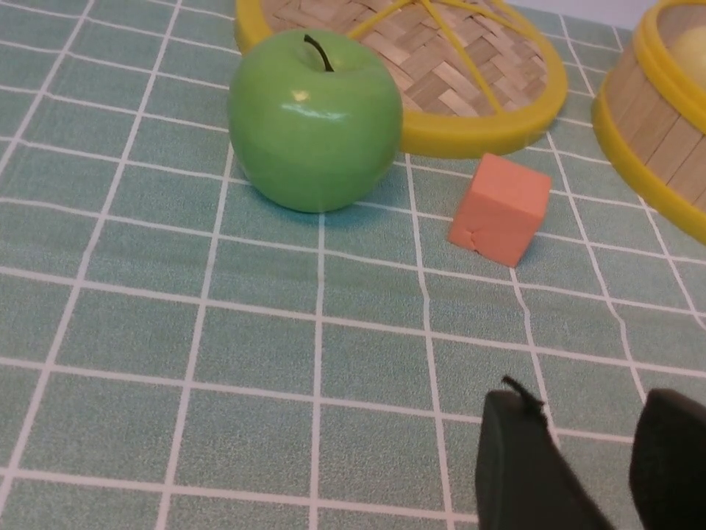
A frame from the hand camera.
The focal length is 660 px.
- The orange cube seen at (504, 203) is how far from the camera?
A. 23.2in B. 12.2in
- B
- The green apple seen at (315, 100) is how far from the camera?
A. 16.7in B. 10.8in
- B
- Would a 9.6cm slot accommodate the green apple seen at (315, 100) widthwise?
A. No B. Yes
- B
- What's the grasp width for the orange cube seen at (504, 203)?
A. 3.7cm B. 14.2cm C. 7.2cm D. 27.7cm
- A
